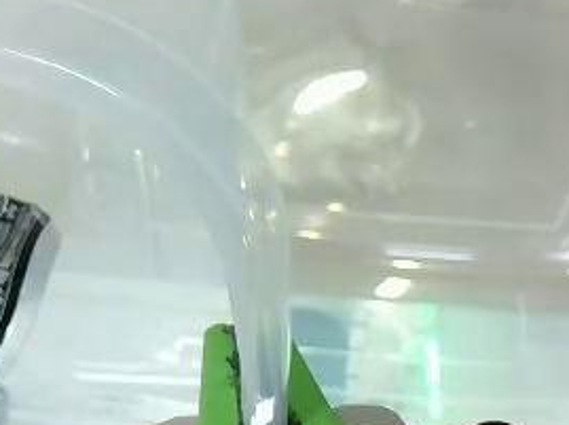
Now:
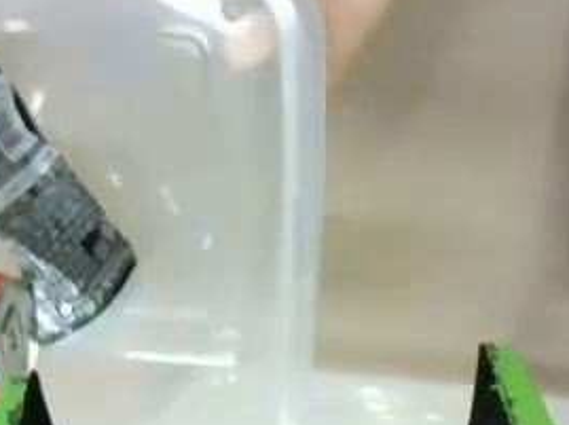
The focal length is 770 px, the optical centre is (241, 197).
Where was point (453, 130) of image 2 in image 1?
out of view
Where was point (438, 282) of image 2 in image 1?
out of view
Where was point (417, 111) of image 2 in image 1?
out of view
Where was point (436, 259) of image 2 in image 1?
out of view
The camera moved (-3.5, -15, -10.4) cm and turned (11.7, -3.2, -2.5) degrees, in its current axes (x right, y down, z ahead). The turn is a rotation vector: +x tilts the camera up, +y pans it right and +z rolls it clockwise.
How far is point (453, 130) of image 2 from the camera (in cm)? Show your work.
In image 1: out of view, so can't triangulate
Depth ~ 37.5 cm
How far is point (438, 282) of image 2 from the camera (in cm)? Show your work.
In image 1: out of view, so can't triangulate
Depth ~ 40.5 cm
